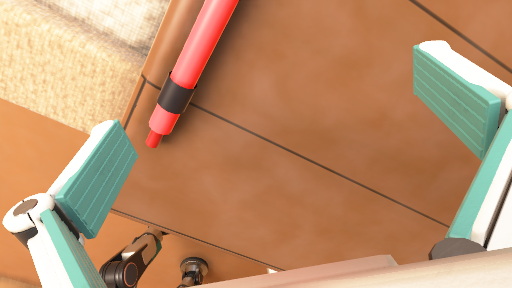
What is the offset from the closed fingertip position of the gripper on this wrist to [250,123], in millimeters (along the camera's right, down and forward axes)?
(-8, 3, 103)

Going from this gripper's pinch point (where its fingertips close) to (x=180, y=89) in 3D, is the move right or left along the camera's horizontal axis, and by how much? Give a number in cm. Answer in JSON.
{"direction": "left", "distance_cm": 5.5}

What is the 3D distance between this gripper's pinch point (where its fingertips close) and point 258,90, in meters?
0.090

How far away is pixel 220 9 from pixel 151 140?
114 mm

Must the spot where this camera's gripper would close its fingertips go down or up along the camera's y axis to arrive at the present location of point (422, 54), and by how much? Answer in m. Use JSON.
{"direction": "up", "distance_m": 0.019}

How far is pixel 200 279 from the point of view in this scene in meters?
1.139

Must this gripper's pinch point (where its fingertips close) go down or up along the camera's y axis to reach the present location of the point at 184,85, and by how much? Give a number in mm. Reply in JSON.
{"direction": "up", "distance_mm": 21}

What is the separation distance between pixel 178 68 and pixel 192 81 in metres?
0.013

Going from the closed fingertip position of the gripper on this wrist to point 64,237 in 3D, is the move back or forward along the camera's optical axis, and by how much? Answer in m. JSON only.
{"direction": "back", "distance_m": 0.065}

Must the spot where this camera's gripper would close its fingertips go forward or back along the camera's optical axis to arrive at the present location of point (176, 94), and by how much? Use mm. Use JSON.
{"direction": "forward", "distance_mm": 66}

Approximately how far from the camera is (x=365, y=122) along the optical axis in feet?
0.903

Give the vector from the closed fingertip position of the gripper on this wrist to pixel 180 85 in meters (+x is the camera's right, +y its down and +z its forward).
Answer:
(-0.055, -0.021, 0.065)

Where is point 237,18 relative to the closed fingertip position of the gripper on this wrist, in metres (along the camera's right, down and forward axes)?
(-0.016, -0.064, 0.057)

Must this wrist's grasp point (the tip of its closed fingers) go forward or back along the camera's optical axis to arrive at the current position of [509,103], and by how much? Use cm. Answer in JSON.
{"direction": "back", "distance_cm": 6.8}

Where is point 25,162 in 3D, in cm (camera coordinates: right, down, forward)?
(-63.1, 5.1, 94.2)

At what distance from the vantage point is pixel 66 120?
0.317 m

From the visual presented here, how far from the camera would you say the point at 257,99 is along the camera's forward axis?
0.263m

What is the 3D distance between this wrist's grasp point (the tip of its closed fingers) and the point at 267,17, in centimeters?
8.6

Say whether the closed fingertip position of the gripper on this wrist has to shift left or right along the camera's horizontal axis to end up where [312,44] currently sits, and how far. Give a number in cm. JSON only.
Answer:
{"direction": "right", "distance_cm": 3.6}
